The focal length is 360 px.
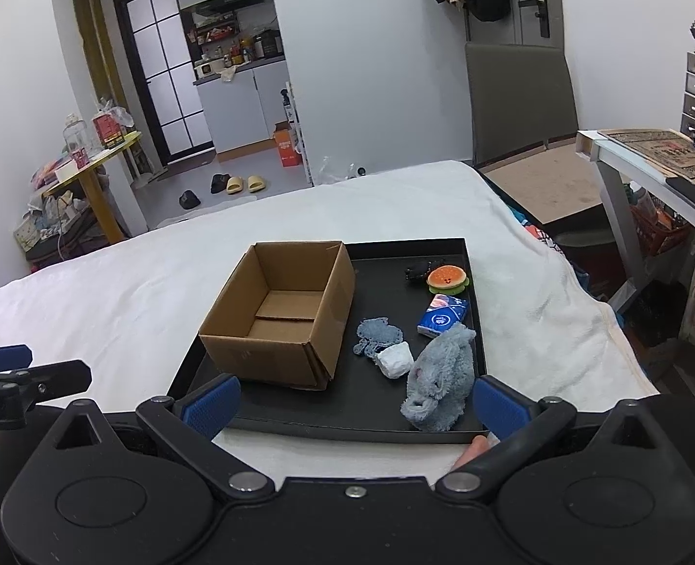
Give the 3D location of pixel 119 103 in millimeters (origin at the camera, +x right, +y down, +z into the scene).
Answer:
(-2145, -1685, 2595)

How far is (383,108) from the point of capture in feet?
5.46

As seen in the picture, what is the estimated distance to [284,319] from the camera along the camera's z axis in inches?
20.84

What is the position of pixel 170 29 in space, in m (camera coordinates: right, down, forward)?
(-1.585, -2.254, 2.359)

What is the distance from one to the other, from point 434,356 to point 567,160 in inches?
29.52

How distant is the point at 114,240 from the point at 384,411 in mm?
1410

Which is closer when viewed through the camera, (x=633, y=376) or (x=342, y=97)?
(x=633, y=376)

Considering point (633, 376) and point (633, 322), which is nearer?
point (633, 376)

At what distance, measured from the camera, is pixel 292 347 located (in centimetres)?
37.4

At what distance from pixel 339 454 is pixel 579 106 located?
1.16 meters

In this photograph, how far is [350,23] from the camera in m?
1.38

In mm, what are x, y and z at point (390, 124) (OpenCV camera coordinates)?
(215, -805, 1720)

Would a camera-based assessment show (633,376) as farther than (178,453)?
Yes

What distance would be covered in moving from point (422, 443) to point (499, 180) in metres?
0.68

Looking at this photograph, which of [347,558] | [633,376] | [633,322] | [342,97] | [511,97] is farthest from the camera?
[342,97]

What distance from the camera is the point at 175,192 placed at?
2.47 metres

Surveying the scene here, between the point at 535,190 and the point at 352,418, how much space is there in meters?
0.66

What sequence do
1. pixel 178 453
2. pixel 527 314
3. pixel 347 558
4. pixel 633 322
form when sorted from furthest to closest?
pixel 633 322 > pixel 527 314 > pixel 178 453 > pixel 347 558

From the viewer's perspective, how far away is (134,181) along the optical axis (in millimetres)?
2837

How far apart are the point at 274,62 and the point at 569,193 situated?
246.7 cm

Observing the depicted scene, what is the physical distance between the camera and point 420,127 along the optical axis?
173.2 centimetres

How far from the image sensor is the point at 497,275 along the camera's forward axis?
0.53 meters

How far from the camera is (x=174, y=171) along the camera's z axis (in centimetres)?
292.3
